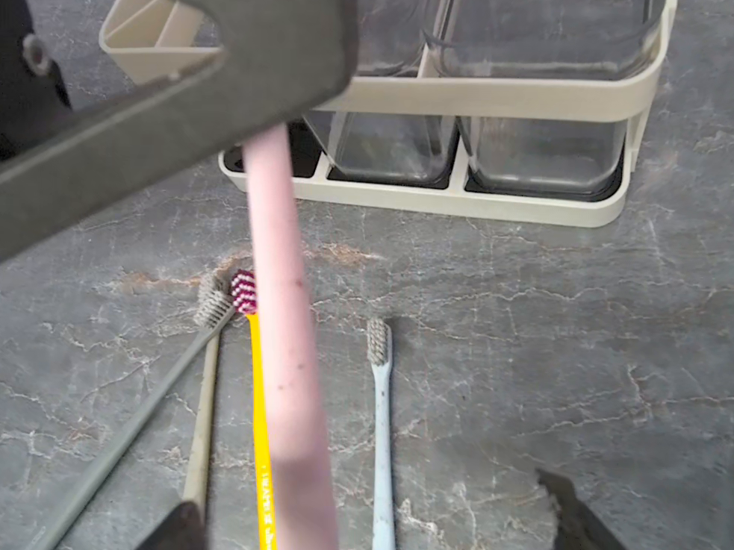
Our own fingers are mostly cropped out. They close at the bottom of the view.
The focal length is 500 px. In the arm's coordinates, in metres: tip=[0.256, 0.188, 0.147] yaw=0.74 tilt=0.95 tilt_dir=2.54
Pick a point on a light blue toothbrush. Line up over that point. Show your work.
Light blue toothbrush: pixel (384, 512)
Going straight down, the gripper lands at: (474, 522)
Gap right in the picture ≈ -0.039 m
Gap up in the picture ≈ 0.003 m
Picture right, in the arm's axes = (cos(yaw), sin(yaw)) = (cos(0.74), sin(0.74)) = (0.738, 0.674)
Picture up, in the arm's axes = (-sin(yaw), cos(yaw)) = (-0.674, 0.738)
Move = gap right · picture right + gap up · picture up = -0.039 · (0.738, 0.674) + 0.003 · (-0.674, 0.738) = (-0.031, -0.024) m
Goal = tip + move = (0.256, 0.188) + (-0.031, -0.024) = (0.225, 0.164) m
Distance to move = √((-0.031)² + (-0.024)²) = 0.039 m
Already lined up (within 0.02 m)? 0.039 ≥ 0.02, so no
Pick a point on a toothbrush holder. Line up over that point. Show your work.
Toothbrush holder: pixel (523, 94)
Going straight down, the gripper lands at: (474, 522)
Gap right in the picture ≈ 0.038 m
Gap up in the picture ≈ 0.123 m
Picture right, in the arm's axes = (cos(yaw), sin(yaw)) = (cos(0.74), sin(0.74)) = (0.738, 0.674)
Picture up, in the arm's axes = (-sin(yaw), cos(yaw)) = (-0.674, 0.738)
Move = gap right · picture right + gap up · picture up = 0.038 · (0.738, 0.674) + 0.123 · (-0.674, 0.738) = (-0.055, 0.116) m
Goal = tip + move = (0.256, 0.188) + (-0.055, 0.116) = (0.201, 0.304) m
Distance to move = √((-0.055)² + 0.116²) = 0.128 m
Already lined up (within 0.02 m)? 0.128 ≥ 0.02, so no
